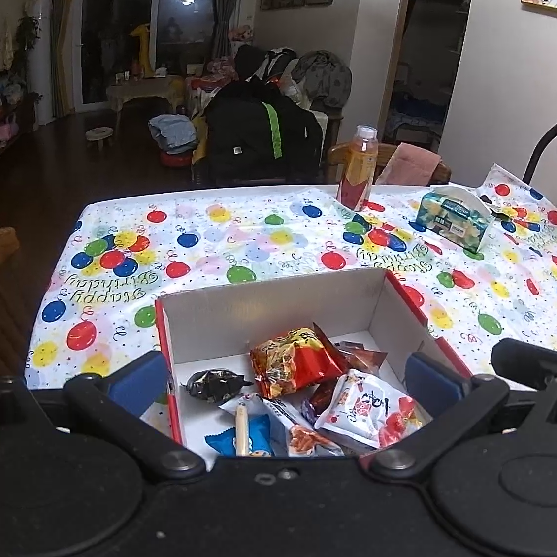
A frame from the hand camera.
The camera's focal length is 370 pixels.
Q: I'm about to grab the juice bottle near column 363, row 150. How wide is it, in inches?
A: 2.6
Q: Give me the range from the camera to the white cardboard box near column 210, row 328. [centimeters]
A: 40.9
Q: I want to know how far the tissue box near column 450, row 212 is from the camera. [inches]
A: 28.4
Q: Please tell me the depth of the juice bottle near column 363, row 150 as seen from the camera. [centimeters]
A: 72.8
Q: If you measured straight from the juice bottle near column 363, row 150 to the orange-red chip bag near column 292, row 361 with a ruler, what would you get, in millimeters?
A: 512
